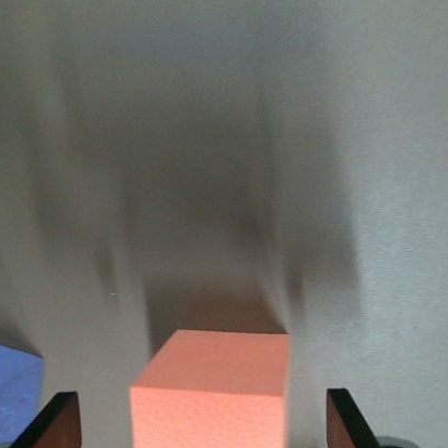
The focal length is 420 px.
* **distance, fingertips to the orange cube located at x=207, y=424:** 1 cm
